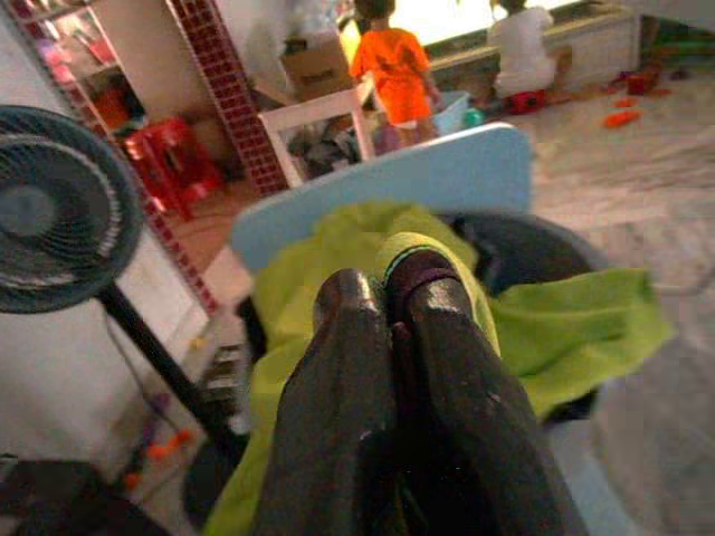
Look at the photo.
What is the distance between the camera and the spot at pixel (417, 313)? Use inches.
Roughly 3 inches
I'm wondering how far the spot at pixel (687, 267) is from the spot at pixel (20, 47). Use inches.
Roughly 63 inches
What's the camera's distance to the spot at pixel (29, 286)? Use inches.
Roughly 23 inches
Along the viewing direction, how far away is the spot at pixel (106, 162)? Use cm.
Roughly 59 centimetres
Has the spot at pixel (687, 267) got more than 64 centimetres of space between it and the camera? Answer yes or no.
Yes
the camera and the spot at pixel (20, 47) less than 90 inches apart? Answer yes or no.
Yes
